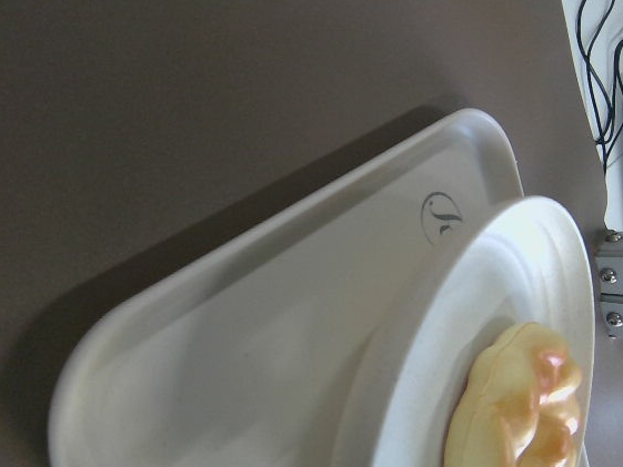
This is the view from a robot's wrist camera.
Prompt: Looking from the camera, how much further away is point (225, 312) than point (118, 399)? Round it.
Response: 2 cm

Prompt: Distance between point (1, 72) and point (13, 154) please
Round it.
Response: 2 cm

Prompt: Could you estimate how far point (275, 237) is from the camera? Round it.
Response: 17 cm

Prompt: Depth to point (327, 174), please. Round it.
Response: 19 cm

Prompt: Determine whether point (581, 266) is positioned at a distance of less than 13 cm from the camera. True or false?
Response: False

Prompt: Along the viewing direction, how far away is point (13, 154)? Round it.
Response: 13 cm

